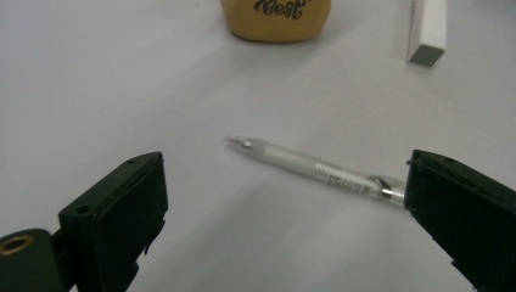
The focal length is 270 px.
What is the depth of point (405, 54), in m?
0.21
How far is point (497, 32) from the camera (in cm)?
22.7
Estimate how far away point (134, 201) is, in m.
0.07
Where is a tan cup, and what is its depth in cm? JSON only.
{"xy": [276, 18], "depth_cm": 18.2}
